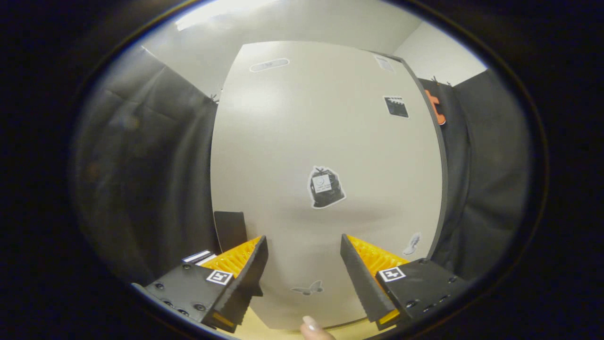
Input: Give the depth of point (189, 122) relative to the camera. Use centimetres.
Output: The camera sees point (189, 122) at a depth of 63.5 cm.
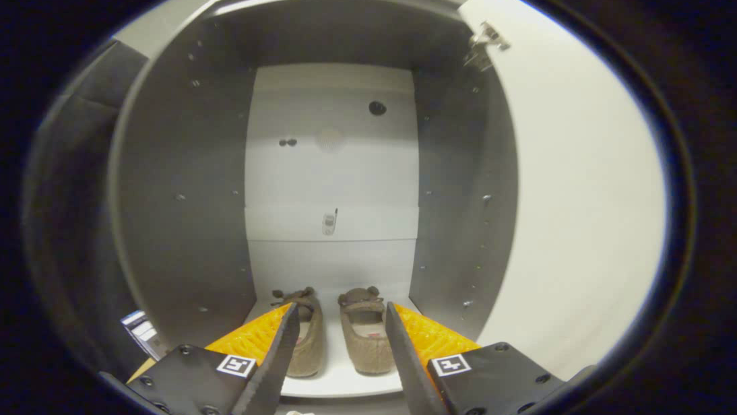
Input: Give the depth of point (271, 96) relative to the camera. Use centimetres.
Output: The camera sees point (271, 96) at a depth of 36.1 cm.
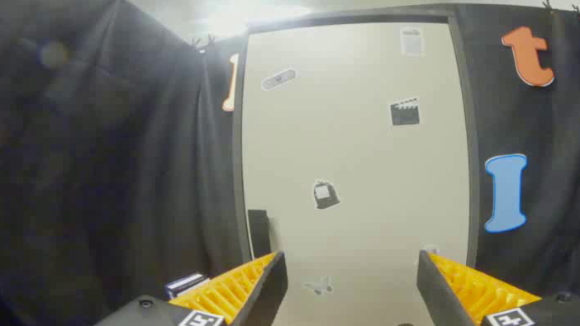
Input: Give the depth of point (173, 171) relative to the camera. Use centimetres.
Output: The camera sees point (173, 171) at a depth of 108.4 cm.
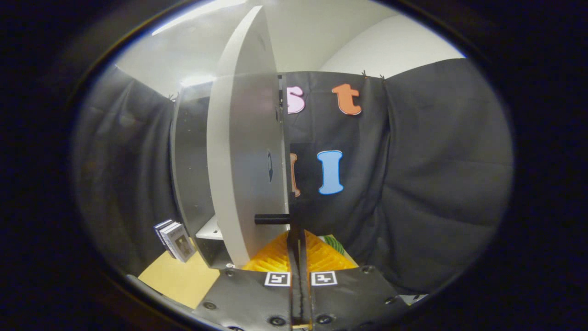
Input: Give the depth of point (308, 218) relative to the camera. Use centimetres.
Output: The camera sees point (308, 218) at a depth of 95.3 cm.
